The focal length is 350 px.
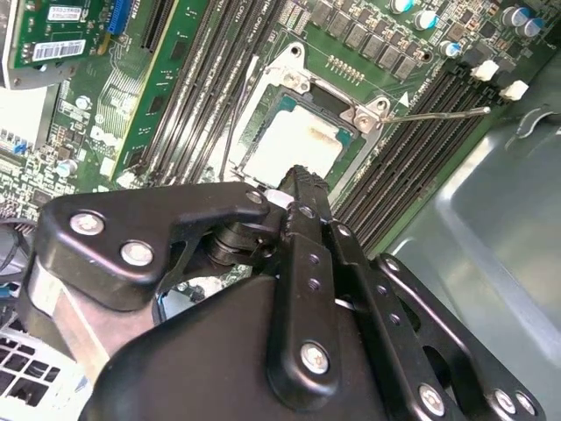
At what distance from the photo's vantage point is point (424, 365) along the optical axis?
74mm

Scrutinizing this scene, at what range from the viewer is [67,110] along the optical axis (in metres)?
0.201

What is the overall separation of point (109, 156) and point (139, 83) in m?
0.051

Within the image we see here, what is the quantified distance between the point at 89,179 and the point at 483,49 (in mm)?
236

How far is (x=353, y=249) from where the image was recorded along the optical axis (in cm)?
11.9

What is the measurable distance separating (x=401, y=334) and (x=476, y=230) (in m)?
0.127

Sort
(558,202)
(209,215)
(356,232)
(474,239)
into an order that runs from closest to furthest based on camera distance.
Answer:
(209,215)
(558,202)
(474,239)
(356,232)

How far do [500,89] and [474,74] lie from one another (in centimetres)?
1.6

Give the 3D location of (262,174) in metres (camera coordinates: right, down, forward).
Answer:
(-0.010, -0.021, 0.209)

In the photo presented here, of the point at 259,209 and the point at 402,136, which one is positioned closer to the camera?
the point at 259,209

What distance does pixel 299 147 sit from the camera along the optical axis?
200 mm

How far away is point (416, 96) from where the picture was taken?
0.192 meters

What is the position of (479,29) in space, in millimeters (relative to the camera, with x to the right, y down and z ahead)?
(103, -92, 175)

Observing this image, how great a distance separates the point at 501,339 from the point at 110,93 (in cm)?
22.7

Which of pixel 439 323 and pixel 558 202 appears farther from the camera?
pixel 558 202

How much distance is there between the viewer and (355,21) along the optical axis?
0.574ft

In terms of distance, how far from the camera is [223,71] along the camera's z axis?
0.187 meters

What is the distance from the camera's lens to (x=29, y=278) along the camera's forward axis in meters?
0.071

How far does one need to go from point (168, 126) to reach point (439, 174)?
0.165 metres

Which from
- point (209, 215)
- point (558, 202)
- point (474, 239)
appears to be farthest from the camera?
point (474, 239)

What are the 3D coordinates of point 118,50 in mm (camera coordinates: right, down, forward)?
(-86, -85, 185)

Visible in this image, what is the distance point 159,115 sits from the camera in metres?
0.191

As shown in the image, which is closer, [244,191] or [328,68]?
[244,191]
